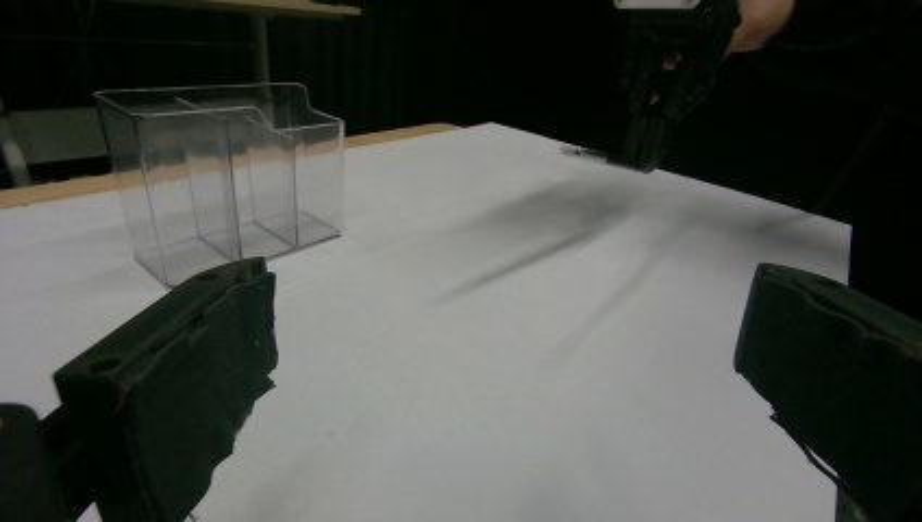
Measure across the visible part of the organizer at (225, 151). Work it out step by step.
Real size ~ 13.4 cm
Opposite edges: (120, 192), (342, 138)
Apparent size = sqrt((342 - 120)**2 + (192 - 138)**2) = 228 px
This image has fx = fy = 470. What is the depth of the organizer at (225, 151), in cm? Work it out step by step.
Distance from the camera = focal length * real size / apparent size = 470 * 13.4 / 228 = 27.6 cm
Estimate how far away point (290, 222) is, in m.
0.319
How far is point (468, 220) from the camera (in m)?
0.416
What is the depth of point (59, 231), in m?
0.319
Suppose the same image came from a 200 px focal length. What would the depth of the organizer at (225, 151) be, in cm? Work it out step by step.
Distance from the camera = focal length * real size / apparent size = 200 * 13.4 / 228 = 11.8 cm
